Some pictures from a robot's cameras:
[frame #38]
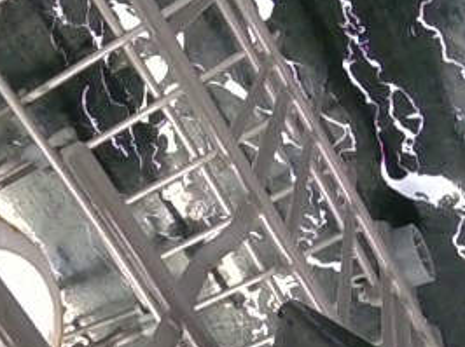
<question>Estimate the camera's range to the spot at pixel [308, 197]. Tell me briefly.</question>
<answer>33.8 centimeters from the camera.</answer>
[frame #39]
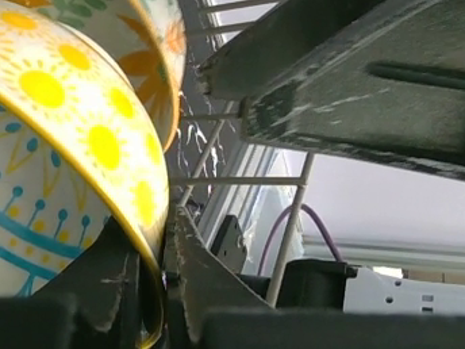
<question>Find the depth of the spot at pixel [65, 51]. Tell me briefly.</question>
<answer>Close to 11.3 centimeters.</answer>
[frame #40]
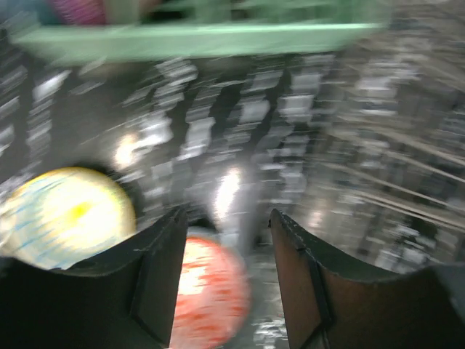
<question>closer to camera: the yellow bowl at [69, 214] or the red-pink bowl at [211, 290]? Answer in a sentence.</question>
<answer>The red-pink bowl sits closer.</answer>
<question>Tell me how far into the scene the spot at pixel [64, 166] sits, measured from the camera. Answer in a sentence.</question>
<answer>The spot at pixel [64, 166] sits about 33.6 centimeters away.</answer>
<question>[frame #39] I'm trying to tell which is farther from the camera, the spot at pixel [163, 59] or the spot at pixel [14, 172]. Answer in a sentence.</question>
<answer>The spot at pixel [163, 59] is farther.</answer>
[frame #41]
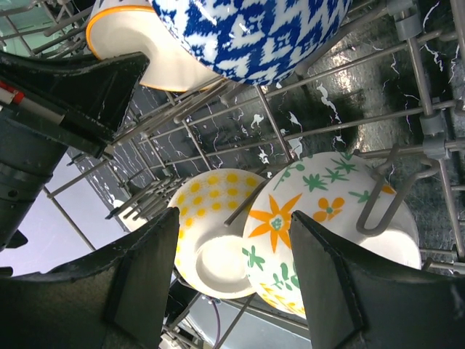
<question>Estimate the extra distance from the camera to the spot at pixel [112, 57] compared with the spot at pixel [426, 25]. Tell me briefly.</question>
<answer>About 6.0 centimeters.</answer>
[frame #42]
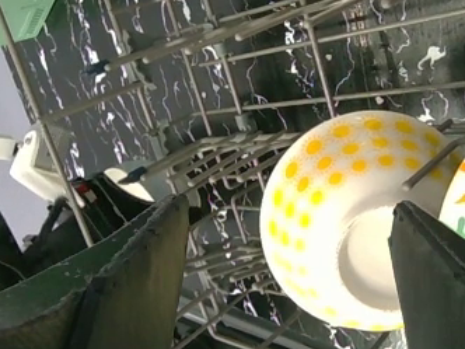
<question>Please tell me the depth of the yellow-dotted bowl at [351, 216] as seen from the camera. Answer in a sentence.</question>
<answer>It's about 24.4 centimeters away.</answer>
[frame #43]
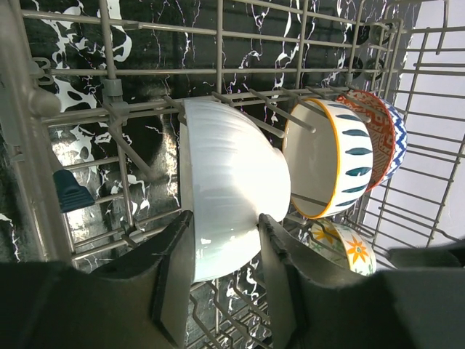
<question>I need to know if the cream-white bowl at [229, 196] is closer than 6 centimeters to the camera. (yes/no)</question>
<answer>No</answer>
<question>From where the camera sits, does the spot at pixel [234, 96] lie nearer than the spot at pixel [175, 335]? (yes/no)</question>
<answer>No</answer>
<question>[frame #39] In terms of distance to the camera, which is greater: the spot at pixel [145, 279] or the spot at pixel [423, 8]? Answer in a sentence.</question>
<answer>The more distant is the spot at pixel [423, 8].</answer>
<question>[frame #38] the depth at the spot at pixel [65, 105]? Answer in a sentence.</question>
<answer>The camera is 33.5 centimeters from the spot at pixel [65, 105].</answer>
